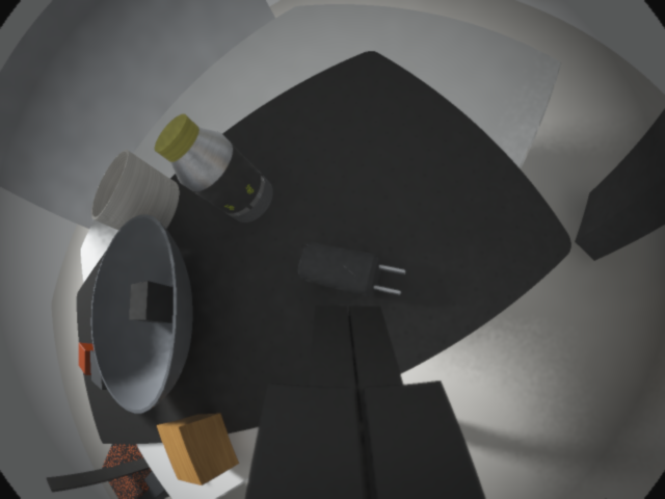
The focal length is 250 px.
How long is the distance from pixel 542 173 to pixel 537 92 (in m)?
1.240

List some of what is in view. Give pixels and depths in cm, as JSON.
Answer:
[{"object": "bowl", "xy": [133, 342], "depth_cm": 20.2}, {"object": "cube", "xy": [152, 303], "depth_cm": 17.5}, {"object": "block", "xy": [197, 448], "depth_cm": 12.1}, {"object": "mug", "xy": [133, 192], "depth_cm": 19.0}, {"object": "bottle", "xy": [214, 168], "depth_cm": 14.1}]

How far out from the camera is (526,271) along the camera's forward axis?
13.1 centimetres

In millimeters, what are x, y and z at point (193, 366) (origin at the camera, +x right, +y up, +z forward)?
(-125, -105, 182)

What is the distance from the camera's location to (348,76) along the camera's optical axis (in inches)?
9.01

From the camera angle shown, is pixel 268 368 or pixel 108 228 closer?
pixel 268 368

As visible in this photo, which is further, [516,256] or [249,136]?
[249,136]

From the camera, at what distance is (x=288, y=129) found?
8.91 inches

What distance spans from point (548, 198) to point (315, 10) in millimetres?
1304

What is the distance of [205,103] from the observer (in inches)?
12.34

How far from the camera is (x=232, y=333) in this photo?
0.180 m

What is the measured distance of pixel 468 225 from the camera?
15.2cm

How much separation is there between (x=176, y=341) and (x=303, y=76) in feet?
1.013

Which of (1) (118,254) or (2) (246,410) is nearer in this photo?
(2) (246,410)

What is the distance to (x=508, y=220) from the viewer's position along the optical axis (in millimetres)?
143

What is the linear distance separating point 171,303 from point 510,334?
1.162 m

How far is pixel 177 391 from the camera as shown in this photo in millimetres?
181

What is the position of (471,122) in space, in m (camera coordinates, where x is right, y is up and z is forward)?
(0.120, 0.110, 0.172)
